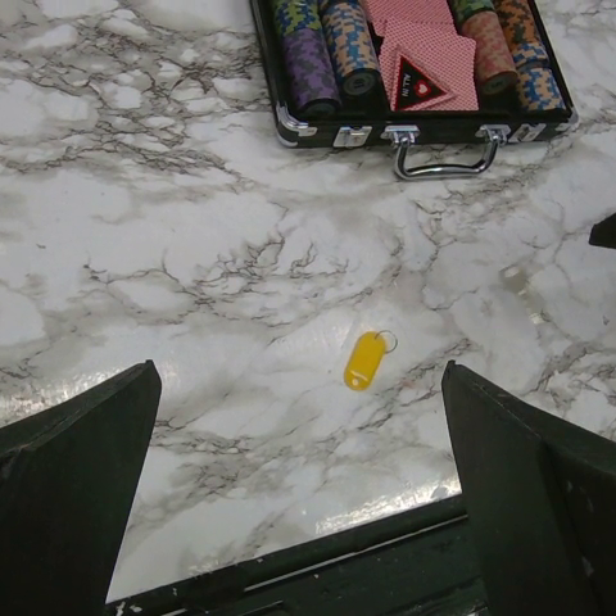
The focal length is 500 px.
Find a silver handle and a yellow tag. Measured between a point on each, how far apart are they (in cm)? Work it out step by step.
Silver handle: at (402, 135), depth ≈ 42.2 cm
Yellow tag: at (371, 347), depth ≈ 39.8 cm
Gap in the image plane ≈ 17.9 cm
Depth gap = 42.2 - 39.8 = 2.4 cm
Total distance = √(gap in the image plane² + depth gap²) = √(17.9² + 2.4²) = 18.1 cm
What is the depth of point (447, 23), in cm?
48.3
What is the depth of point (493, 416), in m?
0.108
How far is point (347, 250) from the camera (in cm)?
41.7
